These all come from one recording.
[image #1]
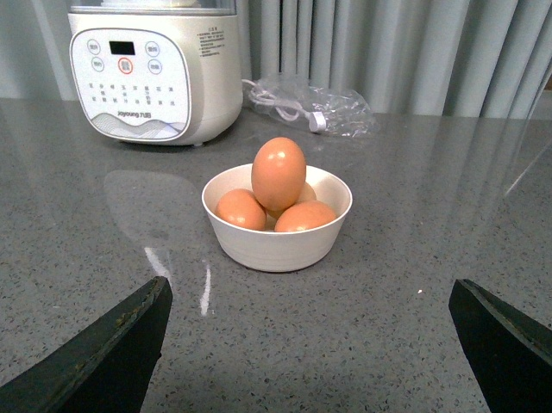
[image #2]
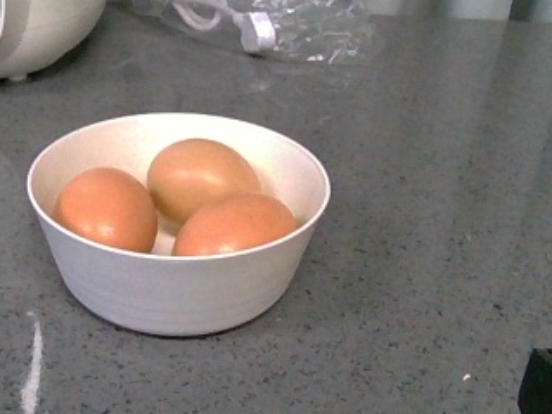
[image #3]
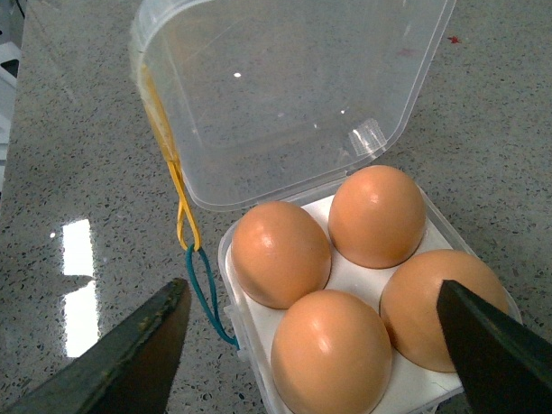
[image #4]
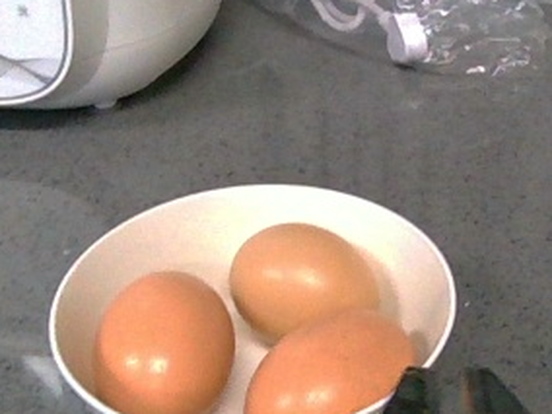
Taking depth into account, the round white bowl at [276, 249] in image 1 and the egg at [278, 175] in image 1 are 5.5 cm apart.
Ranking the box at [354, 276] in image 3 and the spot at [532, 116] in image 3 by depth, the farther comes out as the spot at [532, 116] in image 3.
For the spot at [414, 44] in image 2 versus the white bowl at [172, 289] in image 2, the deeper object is the spot at [414, 44] in image 2.
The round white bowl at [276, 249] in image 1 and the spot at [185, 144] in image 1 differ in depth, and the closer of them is the round white bowl at [276, 249] in image 1.
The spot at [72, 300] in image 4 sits 24.0 cm from the camera.
